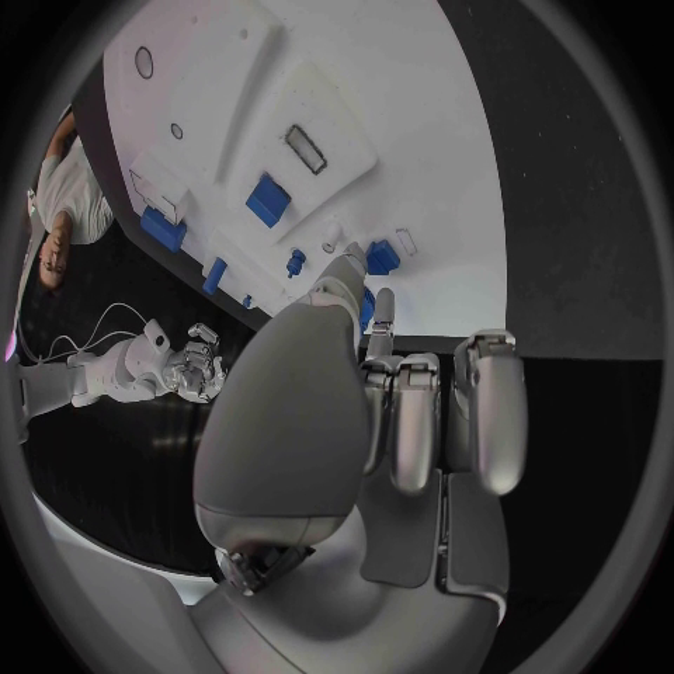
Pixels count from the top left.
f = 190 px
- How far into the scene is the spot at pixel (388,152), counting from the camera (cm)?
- 7.9 centimetres
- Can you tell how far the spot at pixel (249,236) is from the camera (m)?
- 0.169 metres
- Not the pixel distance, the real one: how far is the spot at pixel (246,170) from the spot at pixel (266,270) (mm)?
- 108 millimetres
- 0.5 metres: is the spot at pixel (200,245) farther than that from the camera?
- no
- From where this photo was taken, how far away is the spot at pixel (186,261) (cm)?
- 25.9 centimetres
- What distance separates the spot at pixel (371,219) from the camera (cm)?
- 11.7 centimetres
